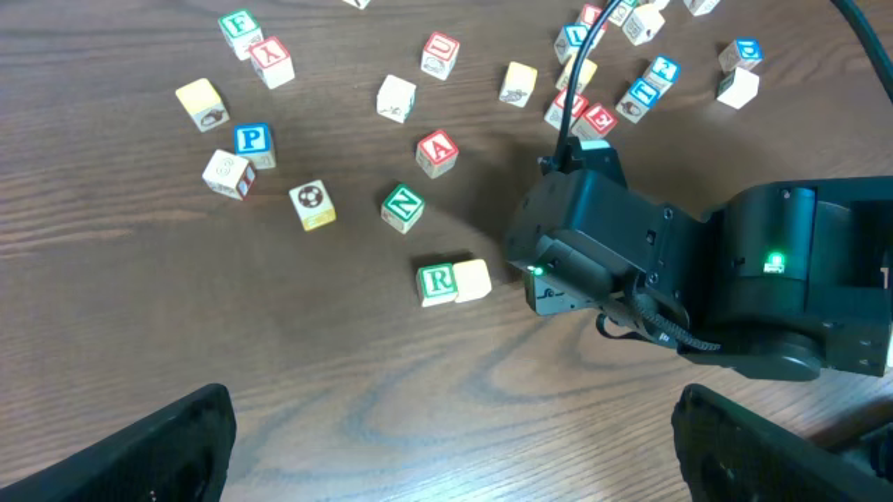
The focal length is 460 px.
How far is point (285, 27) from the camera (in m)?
0.478
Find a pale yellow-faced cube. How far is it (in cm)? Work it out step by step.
Pixel: (473, 280)
Edges: (466, 260), (475, 298)
Apparent size = sqrt((475 - 466)^2 + (298 - 260)^2) = 39 px
True size: about 3.4 cm
Depth = focal length * true size / apparent size = 460 * 3.4 / 39 = 40.1 cm
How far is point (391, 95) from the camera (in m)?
0.443
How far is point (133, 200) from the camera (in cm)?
39.8
